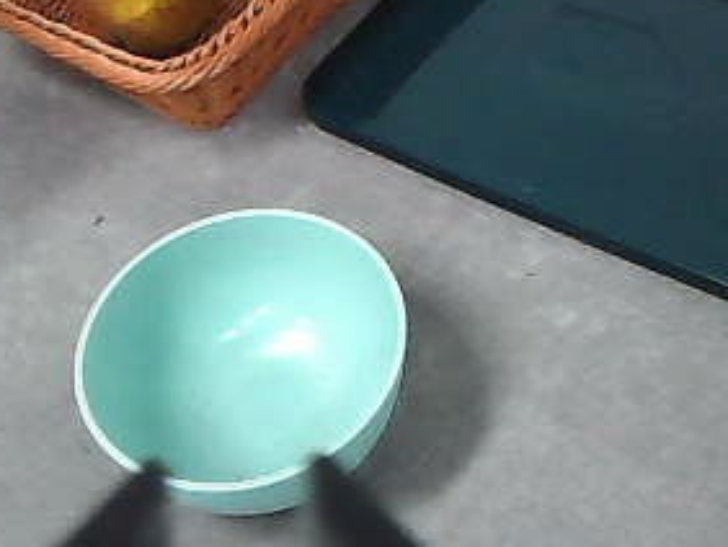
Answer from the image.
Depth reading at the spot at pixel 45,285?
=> Around 20.1 inches.
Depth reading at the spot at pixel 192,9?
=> Around 21.6 inches.
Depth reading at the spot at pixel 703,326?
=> Around 17.7 inches.
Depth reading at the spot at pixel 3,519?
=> Around 17.4 inches.
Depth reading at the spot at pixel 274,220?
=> Around 16.7 inches.
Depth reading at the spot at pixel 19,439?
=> Around 18.2 inches.
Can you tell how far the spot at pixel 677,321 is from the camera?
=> Around 17.8 inches.
